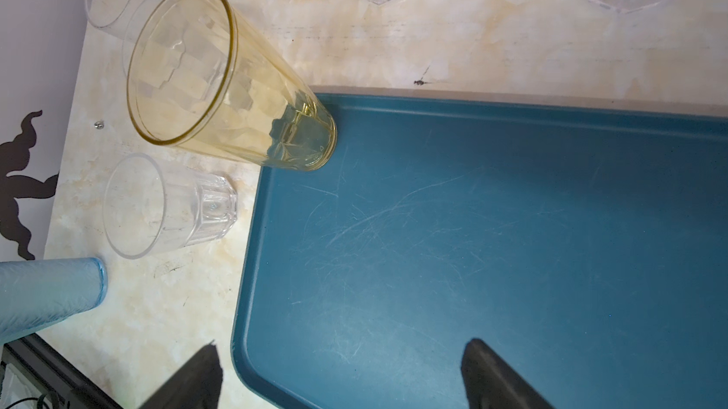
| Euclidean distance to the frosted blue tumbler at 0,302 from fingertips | 41cm. |
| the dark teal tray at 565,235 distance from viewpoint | 20cm. |
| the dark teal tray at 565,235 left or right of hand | Right. |
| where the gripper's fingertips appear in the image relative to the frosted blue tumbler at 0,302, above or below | Below. |
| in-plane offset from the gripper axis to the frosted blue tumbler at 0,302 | 35cm to the left and 14cm down. |
